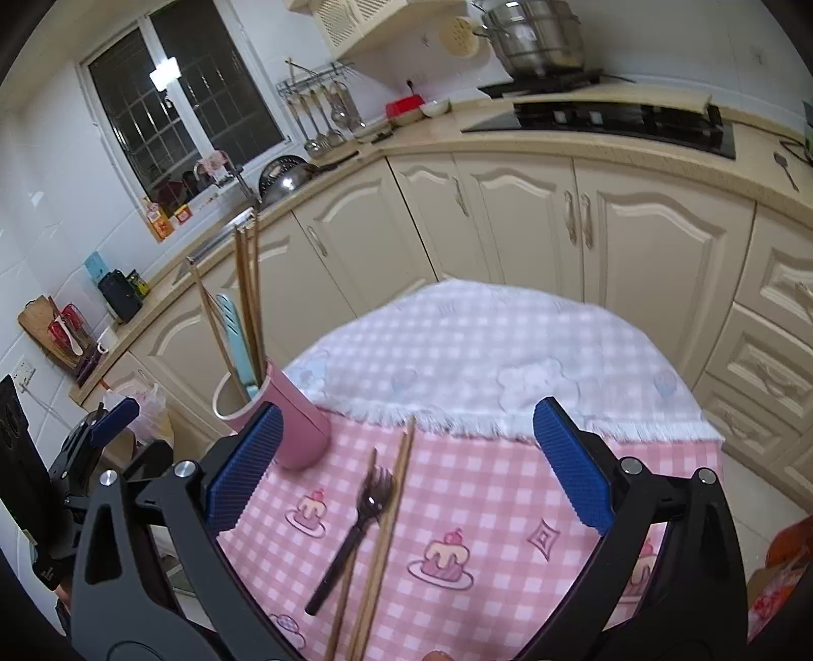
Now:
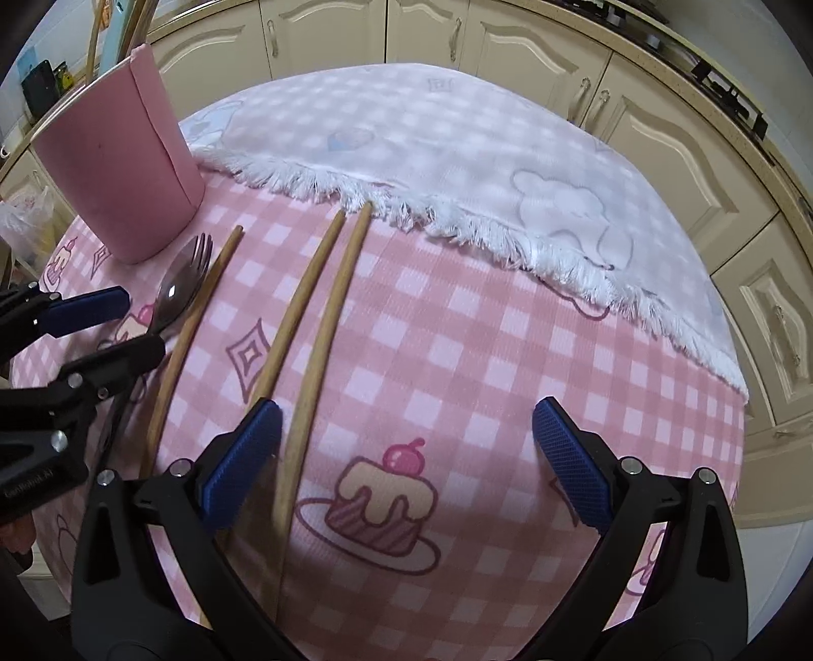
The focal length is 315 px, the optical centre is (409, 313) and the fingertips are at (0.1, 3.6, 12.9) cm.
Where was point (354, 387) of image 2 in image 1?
[428, 512]
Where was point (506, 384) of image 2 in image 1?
[498, 497]
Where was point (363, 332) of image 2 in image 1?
[429, 488]
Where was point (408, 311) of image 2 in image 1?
[448, 475]
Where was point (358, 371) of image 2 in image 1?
[429, 505]
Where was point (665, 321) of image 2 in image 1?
[605, 430]
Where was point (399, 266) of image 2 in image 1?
[441, 454]
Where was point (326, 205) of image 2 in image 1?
[400, 428]
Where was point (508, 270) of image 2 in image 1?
[496, 440]
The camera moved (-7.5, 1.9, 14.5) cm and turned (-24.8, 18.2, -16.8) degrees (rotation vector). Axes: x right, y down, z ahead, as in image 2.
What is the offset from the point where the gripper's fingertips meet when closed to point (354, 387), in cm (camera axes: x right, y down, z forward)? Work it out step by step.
Match in image 1: (428, 512)
Lens distortion: large, but it has little effect on this depth
Corrected for the turn = (428, 512) rotated by (24.8, -18.2, 16.8) degrees = (296, 344)
Shift in x = 296 - 354 = -58 px
Pixels from centre = 296 - 409 = -113 px
Depth = (focal length * move right - pixels from centre * move ahead) / shift = (315 * (-7.5) - (-113) * 14.5) / (-58) = (-2362.5 - (-1638.5)) / (-58) = -724 / (-58) = 12.5 cm
Right of the camera = (x - centre x) * depth / focal length = (354 - 409) * 12.5 / 315 = -2.2 cm
Down from the camera = (y - centre y) * depth / focal length = (387 - 313) * 12.5 / 315 = 2.9 cm
From the fingertips = (right, down, depth) - fingertips = (-2.2, 2.9, 12.5) - (0.1, 3.6, 12.9) = (-2.3, -0.7, -0.4) cm
Would closing now pinch that exact spot? maybe
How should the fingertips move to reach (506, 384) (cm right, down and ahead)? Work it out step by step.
Match in image 1: (498, 497)
Lens distortion: large, but it has little effect on this depth
Corrected for the turn = (498, 497) rotated by (24.8, -18.2, 16.8) degrees = (361, 344)
Shift in x = 361 - 506 = -145 px
Pixels from centre = 361 - 409 = -48 px
Depth = (focal length * move right - pixels from centre * move ahead) / shift = (315 * (-7.5) - (-48) * 14.5) / (-145) = (-2362.5 - (-696)) / (-145) = -1666.5 / (-145) = 11.5 cm
Right of the camera ~ 3.7 cm
Down from the camera ~ 2.7 cm
From the fingertips = (right, down, depth) - fingertips = (3.7, 2.7, 11.5) - (0.1, 3.6, 12.9) = (3.6, -0.9, -1.4) cm
Would closing now pinch that exact spot? maybe
